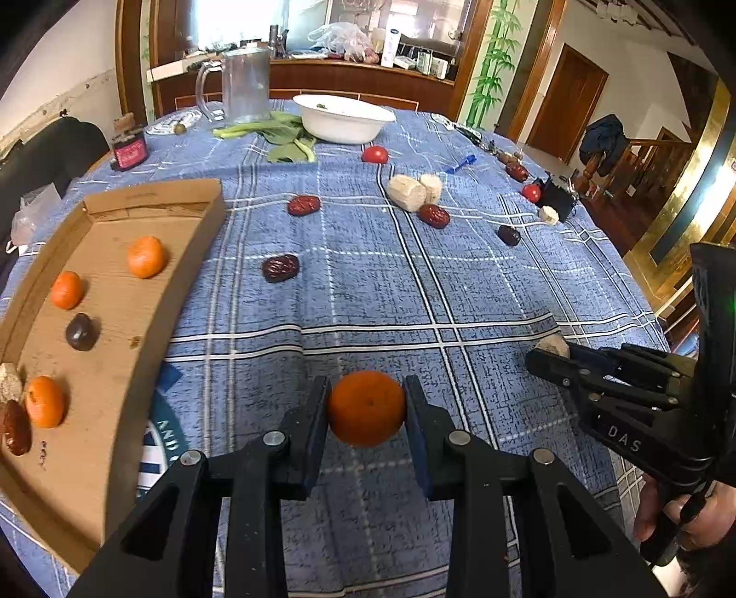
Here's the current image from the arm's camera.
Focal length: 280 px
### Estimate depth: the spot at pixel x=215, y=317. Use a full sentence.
The spot at pixel x=215, y=317 has a depth from the camera of 169 mm.

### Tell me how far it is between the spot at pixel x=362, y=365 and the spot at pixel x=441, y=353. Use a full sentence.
Measured point to point, the spot at pixel x=362, y=365 and the spot at pixel x=441, y=353 are 54 mm apart.

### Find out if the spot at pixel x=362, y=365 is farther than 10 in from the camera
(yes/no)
No.

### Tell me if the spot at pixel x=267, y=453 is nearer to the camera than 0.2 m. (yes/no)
Yes.

